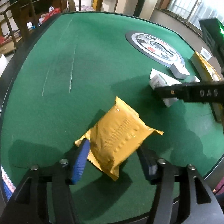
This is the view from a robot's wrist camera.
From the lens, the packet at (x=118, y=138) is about 10.4cm away.
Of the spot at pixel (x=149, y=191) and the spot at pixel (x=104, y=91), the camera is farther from the spot at pixel (x=104, y=91).
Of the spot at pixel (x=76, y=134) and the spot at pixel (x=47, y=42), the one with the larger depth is the spot at pixel (x=47, y=42).
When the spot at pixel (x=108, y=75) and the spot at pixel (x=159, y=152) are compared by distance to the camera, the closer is the spot at pixel (x=159, y=152).
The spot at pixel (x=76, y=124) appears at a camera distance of 13.5cm.
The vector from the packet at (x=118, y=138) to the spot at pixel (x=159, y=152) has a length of 7.9cm.
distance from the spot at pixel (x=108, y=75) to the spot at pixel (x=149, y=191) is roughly 19.6cm
